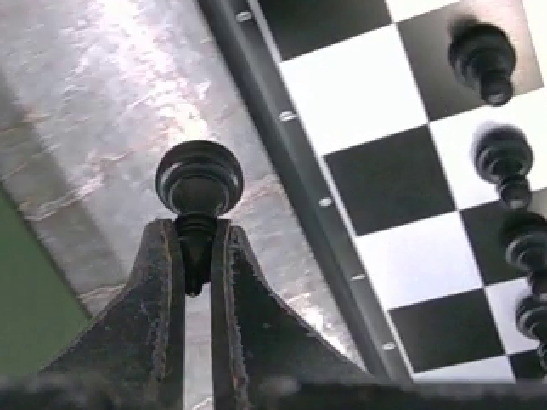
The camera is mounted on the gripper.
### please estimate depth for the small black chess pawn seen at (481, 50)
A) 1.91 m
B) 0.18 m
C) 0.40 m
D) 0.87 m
B

